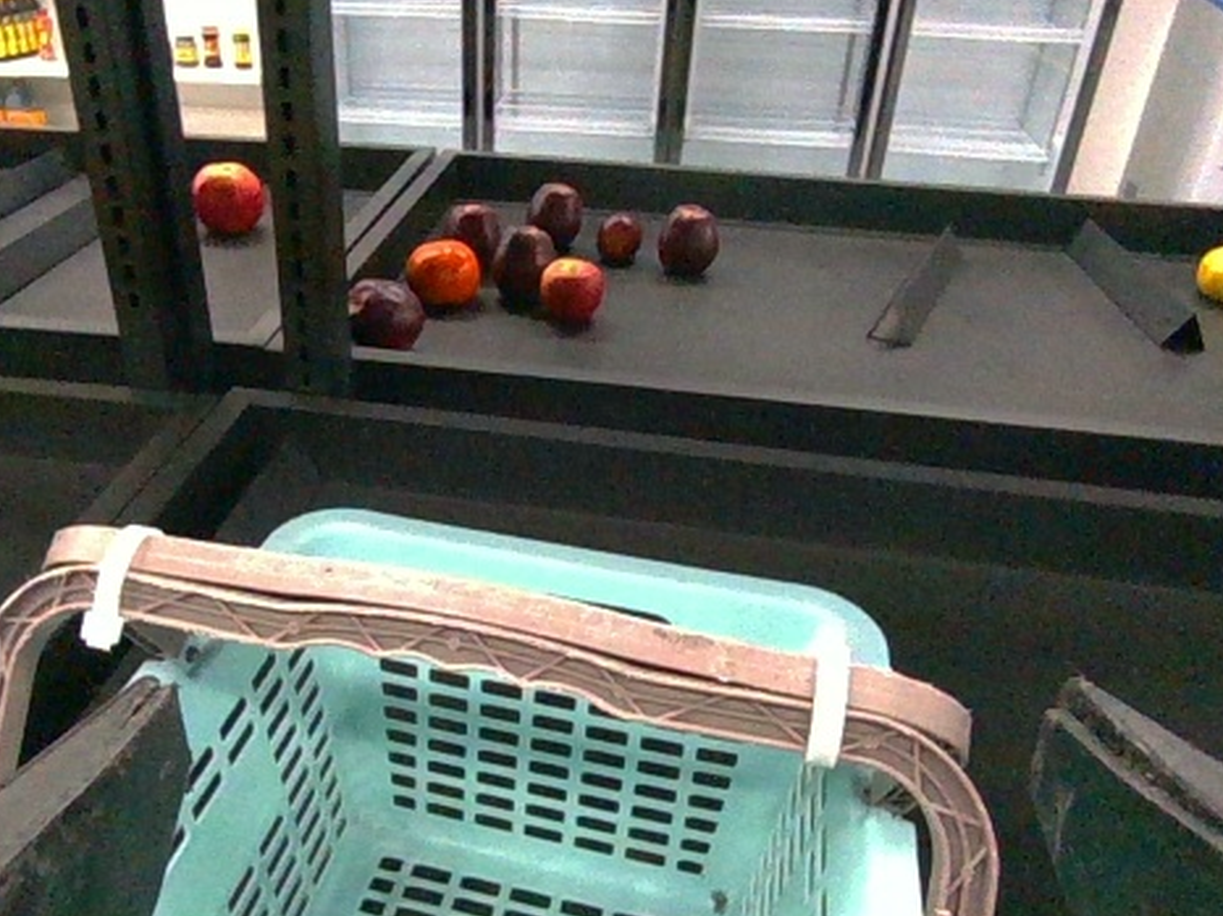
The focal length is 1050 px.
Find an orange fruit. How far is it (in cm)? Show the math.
Location: (444, 271)
Edge pixels: (405, 275), (481, 275)
Size in pixels = 481 - 405 = 76 px
Physical size: about 9.2 cm
Distance from the camera = focal length * physical size / size in pixels = 1050 * 9.2 / 76 = 127.1 cm
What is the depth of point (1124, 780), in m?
0.09
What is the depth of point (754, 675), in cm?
26.6
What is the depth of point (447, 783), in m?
0.57
